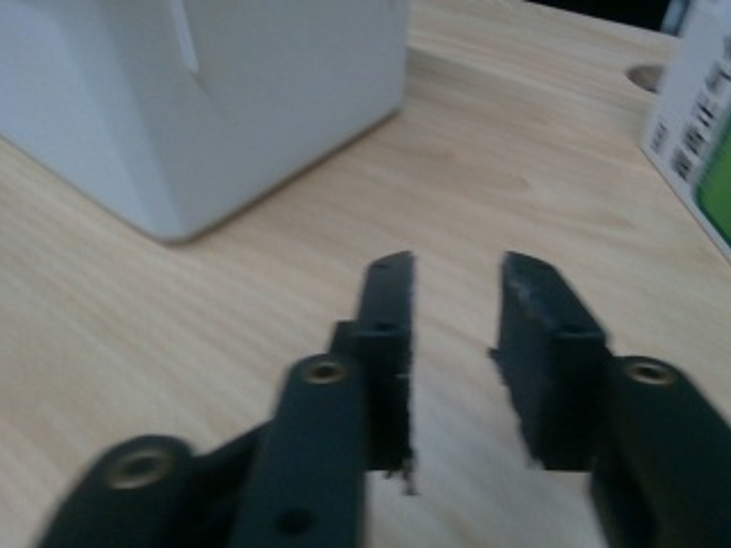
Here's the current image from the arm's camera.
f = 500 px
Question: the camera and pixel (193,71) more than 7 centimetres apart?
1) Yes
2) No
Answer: 1)

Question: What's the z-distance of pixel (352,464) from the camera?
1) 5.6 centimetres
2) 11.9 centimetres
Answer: 1)

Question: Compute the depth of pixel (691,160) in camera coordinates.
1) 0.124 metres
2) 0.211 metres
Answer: 2)

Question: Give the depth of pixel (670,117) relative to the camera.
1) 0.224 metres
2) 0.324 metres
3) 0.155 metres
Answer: 1)

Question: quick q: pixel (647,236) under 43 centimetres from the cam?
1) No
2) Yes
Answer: 2)

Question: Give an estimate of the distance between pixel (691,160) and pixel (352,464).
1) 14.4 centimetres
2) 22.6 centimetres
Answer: 2)

